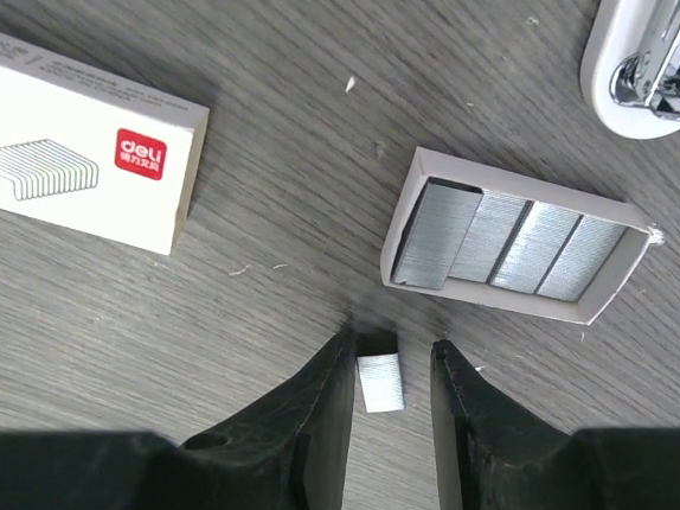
Operator: Is the white carton at x=33, y=135 left or right of the gripper, and by how much? Report lengths in cm. Round it. Use signs: + is right.
Robot: -6
Operator: Depth reading at the white carton at x=33, y=135? Report lengths in cm. Round it.
Robot: 9
